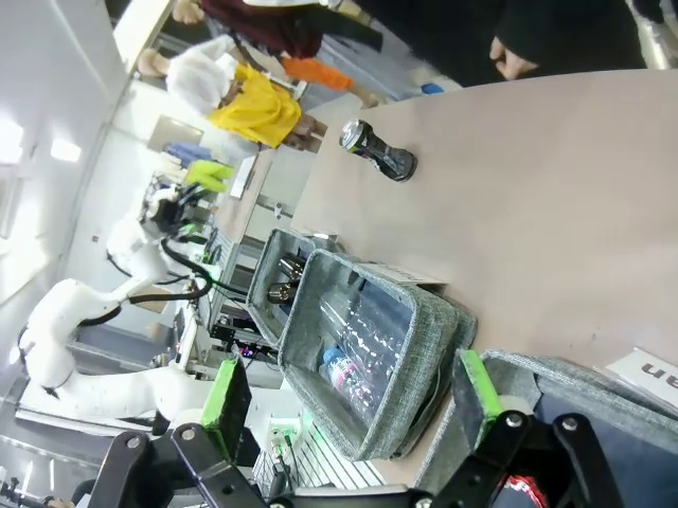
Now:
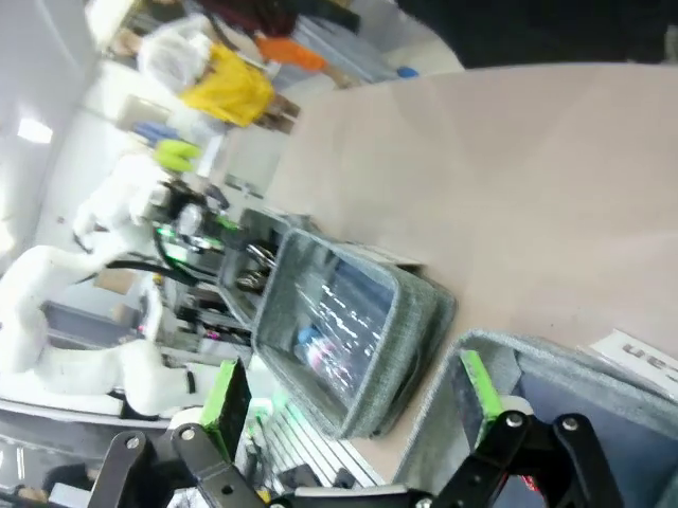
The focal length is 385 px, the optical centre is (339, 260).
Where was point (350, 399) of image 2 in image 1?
[370, 420]
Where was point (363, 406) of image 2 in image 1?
[382, 428]
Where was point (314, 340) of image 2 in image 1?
[338, 360]
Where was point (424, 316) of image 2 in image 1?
[443, 337]
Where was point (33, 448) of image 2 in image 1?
[65, 460]
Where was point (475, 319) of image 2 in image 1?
[495, 339]
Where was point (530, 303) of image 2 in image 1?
[550, 322]
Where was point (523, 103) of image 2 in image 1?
[541, 116]
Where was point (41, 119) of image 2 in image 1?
[71, 137]
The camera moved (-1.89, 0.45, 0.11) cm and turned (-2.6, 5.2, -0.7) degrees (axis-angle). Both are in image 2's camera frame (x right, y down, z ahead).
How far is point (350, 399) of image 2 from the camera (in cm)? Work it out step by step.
Match in image 1: (370, 420)
Lens distortion: too large to triangulate
Estimated depth ≈ 49.4 cm
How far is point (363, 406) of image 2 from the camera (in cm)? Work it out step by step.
Match in image 1: (382, 428)
Lens distortion: too large to triangulate
Estimated depth ≈ 42.1 cm
